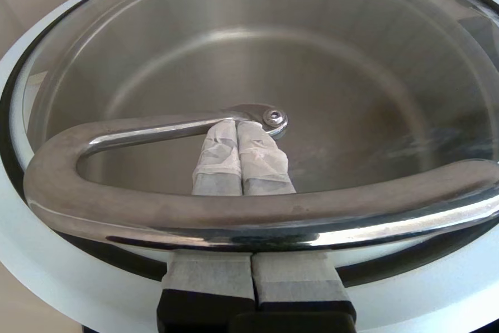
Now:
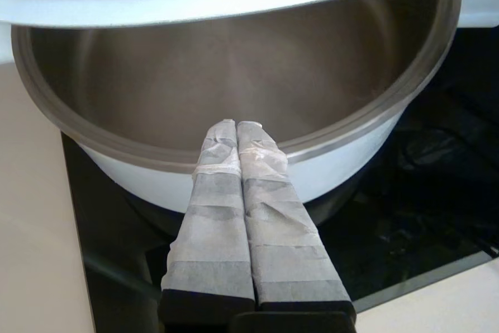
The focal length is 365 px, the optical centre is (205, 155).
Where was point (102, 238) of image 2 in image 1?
out of view
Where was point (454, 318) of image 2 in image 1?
out of view
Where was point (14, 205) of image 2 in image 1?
[17, 309]
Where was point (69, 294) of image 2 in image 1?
out of view
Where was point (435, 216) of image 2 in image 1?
out of view
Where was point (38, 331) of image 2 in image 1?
out of view
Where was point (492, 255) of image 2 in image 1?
out of view
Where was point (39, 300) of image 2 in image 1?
out of view
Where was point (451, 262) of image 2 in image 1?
out of view
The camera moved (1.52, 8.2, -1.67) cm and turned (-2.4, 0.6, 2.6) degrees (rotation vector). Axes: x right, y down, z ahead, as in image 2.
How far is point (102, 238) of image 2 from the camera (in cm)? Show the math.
Match in image 1: out of view, so can't triangulate
Depth by eye ≈ 30.7 cm
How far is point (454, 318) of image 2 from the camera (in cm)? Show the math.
Match in image 1: out of view, so can't triangulate
Depth by eye ≈ 24.9 cm
